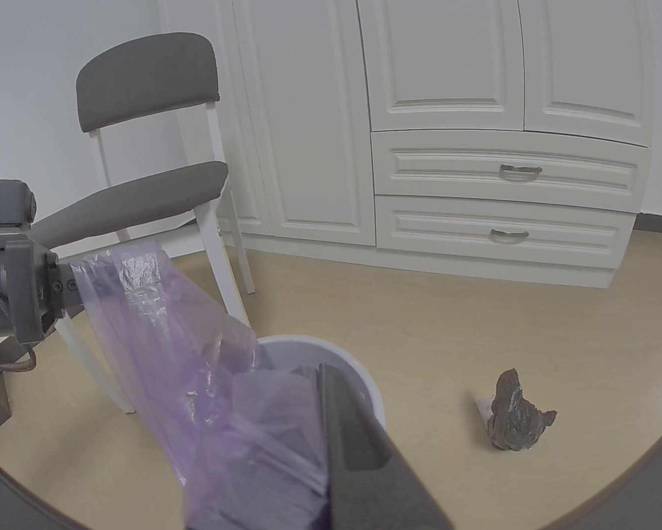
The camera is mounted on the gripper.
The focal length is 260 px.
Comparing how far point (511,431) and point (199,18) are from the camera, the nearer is point (511,431).
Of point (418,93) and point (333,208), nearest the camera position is point (418,93).
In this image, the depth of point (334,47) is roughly 55.1 cm.
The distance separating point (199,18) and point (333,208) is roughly 85.4 cm.
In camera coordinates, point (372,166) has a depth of 70.3 cm.
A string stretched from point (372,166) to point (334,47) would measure 35.4 cm.
